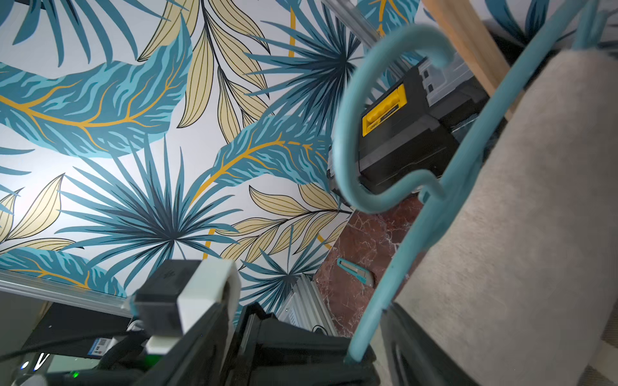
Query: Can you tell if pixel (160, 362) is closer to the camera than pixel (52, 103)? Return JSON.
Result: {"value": true}
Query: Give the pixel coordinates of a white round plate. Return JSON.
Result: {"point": null}
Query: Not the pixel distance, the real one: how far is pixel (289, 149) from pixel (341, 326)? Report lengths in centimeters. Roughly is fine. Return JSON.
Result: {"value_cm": 49}
